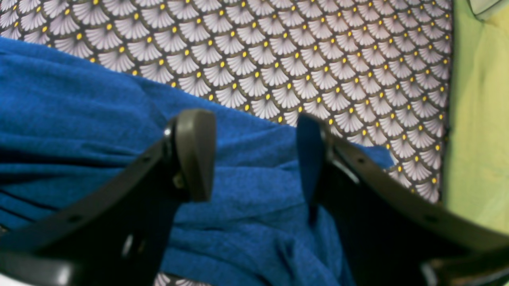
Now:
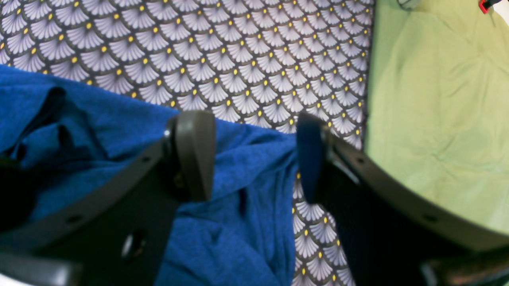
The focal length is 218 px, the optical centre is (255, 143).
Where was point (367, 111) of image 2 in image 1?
[449, 124]
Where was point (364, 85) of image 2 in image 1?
[446, 96]
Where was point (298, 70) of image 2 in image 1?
[372, 77]
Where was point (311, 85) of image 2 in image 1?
[385, 94]
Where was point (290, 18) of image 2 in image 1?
[364, 20]
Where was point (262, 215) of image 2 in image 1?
[331, 231]
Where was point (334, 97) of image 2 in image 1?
[410, 107]
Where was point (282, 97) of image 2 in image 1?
[355, 105]
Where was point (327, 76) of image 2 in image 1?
[403, 85]
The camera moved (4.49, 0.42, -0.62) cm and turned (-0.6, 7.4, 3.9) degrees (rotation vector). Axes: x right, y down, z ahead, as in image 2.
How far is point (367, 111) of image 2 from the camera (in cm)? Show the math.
Match in image 1: (449, 124)
Lens distortion: small
With the camera's turn undone = (449, 124) rotated by (0.6, -7.4, -3.9) degrees = (402, 113)
Disparity in x = 402 - 367 = 35 px
Pixels from centre = 402 - 255 = 147 px
Depth = (focal length * move right - pixels from centre * move ahead) / disparity = (218 * 4.49 - 147 * (-0.62)) / 35 = (978.82 - (-91.14)) / 35 = 1069.96 / 35 = 30.6 cm
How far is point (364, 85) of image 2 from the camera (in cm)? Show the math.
Match in image 1: (446, 96)
Lens distortion: small
With the camera's turn undone = (446, 96) rotated by (0.6, -7.4, -3.9) degrees = (398, 87)
Disparity in x = 398 - 364 = 34 px
Pixels from centre = 398 - 255 = 143 px
Depth = (focal length * move right - pixels from centre * move ahead) / disparity = (218 * 4.49 - 143 * (-0.62)) / 34 = (978.82 - (-88.66)) / 34 = 1067.48 / 34 = 31.4 cm
